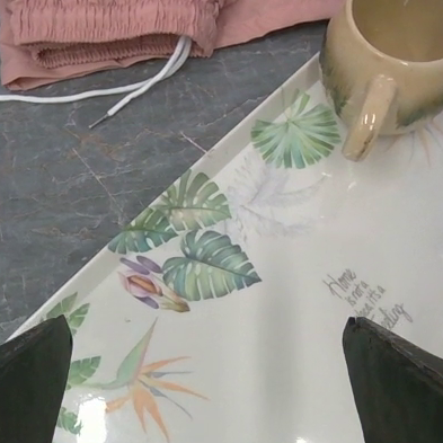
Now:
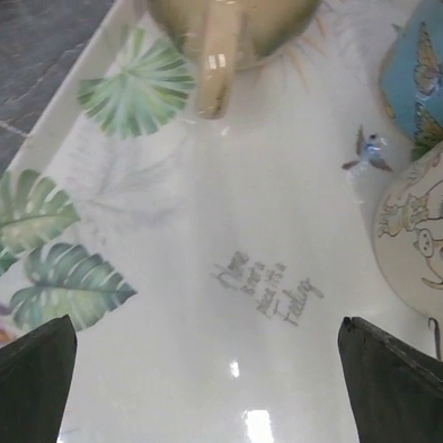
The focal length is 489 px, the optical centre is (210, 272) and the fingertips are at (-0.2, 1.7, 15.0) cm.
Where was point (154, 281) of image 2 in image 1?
[277, 275]
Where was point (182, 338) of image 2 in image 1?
[289, 324]
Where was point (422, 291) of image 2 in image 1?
out of view
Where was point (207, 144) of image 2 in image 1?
[341, 186]
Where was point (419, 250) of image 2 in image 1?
out of view
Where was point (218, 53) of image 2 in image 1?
[372, 113]
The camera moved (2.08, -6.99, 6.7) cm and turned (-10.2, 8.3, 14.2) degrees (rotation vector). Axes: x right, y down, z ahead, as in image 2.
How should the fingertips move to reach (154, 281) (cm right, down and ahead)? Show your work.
Match in image 1: (277, 275)
Lens distortion: small
With the camera's turn undone = (277, 275) rotated by (10.2, -8.3, -14.2) degrees = (195, 180)
Shift in y = 180 − 281 = -101 px
Pixels from centre = 180 − 272 = -92 px
Depth = (focal length × move down − pixels from centre × move ahead) ÷ shift = (489 × (-6.99) − (-92) × 6.7) ÷ (-101) = (-3418.11 − (-616.4)) ÷ (-101) = -2801.71 ÷ (-101) = 27.7 cm
Right of the camera = (x − centre x) × depth ÷ focal length = (154 − 210) × 27.7 ÷ 489 = -3.2 cm
Down from the camera = (y − centre y) × depth ÷ focal length = (281 − 272) × 27.7 ÷ 489 = 0.5 cm
From the fingertips = (right, down, depth) − fingertips = (-3.2, 0.5, 27.7) − (-0.2, 1.7, 15.0) = (-3.0, -1.2, 12.7) cm
Is that point where the fingertips would close? no
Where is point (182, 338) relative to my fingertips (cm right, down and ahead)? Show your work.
Match in image 1: (289, 324)
Lens distortion: small
With the camera's turn undone = (289, 324) rotated by (10.2, -8.3, -14.2) degrees = (217, 225)
Shift in y = 225 − 338 = -113 px
Pixels from centre = 225 − 272 = -47 px
Depth = (focal length × move down − pixels from centre × move ahead) ÷ shift = (489 × (-6.99) − (-47) × 6.7) ÷ (-113) = (-3418.11 − (-314.9)) ÷ (-113) = -3103.21 ÷ (-113) = 27.5 cm
Right of the camera = (x − centre x) × depth ÷ focal length = (182 − 210) × 27.5 ÷ 489 = -1.6 cm
Down from the camera = (y − centre y) × depth ÷ focal length = (338 − 272) × 27.5 ÷ 489 = 3.7 cm
From the fingertips = (right, down, depth) − fingertips = (-1.6, 3.7, 27.5) − (-0.2, 1.7, 15.0) = (-1.4, 2.0, 12.5) cm
Is that point where the fingertips would close? no
